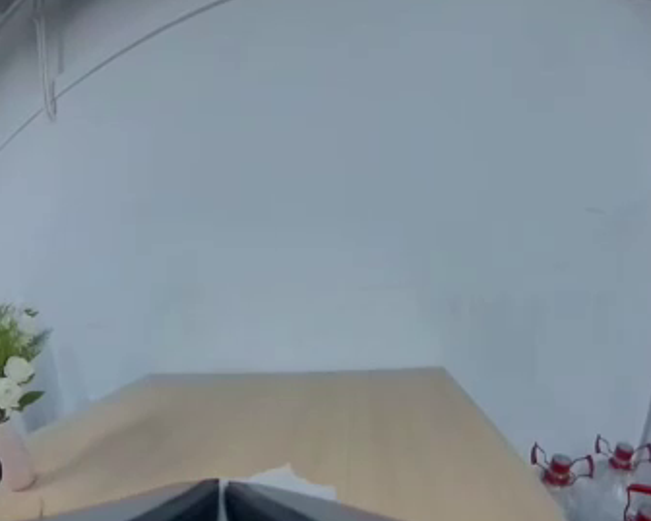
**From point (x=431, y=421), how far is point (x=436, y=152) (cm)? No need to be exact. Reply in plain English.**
Straight-line distance, point (x=431, y=421) to point (x=436, y=152): 69 centimetres.

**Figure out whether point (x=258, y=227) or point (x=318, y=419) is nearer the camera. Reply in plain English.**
Between point (x=318, y=419) and point (x=258, y=227), the one more in the foreground is point (x=318, y=419).

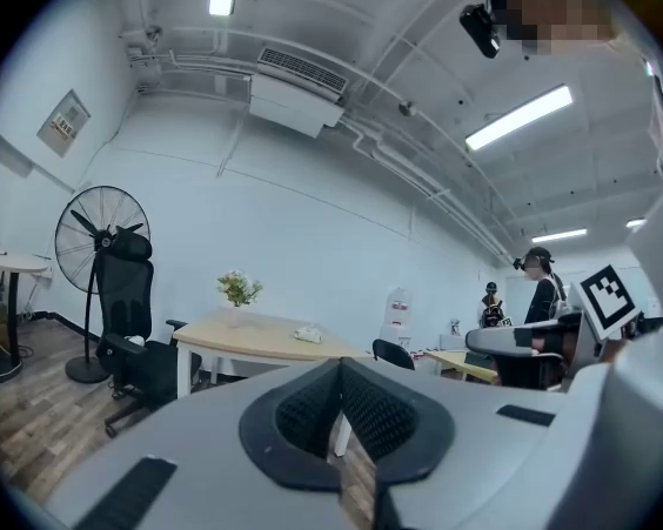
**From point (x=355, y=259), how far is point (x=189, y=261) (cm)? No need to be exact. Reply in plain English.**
Straight-line distance, point (x=355, y=259) to point (x=189, y=261): 171 centimetres.

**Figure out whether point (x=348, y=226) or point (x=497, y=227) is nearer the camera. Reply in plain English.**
Between point (x=497, y=227) and point (x=348, y=226), the one more in the foreground is point (x=348, y=226).

